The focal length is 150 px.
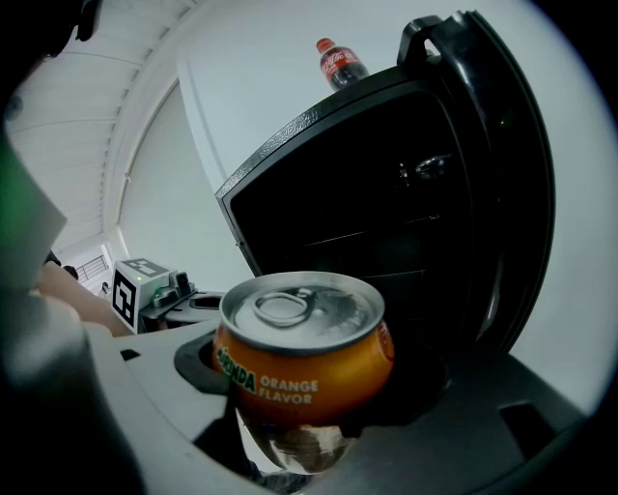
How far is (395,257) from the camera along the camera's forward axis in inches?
16.83

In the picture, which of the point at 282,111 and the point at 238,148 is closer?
the point at 282,111

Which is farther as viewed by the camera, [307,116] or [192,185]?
[192,185]

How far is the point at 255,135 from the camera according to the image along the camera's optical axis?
512mm

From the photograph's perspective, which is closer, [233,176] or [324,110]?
[324,110]

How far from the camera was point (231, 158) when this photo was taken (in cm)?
58.8

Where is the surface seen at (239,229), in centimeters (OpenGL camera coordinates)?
(-13.0, 3.2, -25.8)

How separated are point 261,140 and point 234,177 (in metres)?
0.451

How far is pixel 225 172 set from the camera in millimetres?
626

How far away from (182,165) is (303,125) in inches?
37.64

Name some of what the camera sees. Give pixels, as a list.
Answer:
- can (304, 362)
- fridge (387, 213)

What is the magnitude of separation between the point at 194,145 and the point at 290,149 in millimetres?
879

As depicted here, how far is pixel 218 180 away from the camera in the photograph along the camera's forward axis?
64.4cm

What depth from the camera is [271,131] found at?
1.594 feet

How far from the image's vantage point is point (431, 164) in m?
0.122

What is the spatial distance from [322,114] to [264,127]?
1.790 feet

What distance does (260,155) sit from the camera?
6.82 inches

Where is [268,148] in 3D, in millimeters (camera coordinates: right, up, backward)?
(-52, 127, -164)
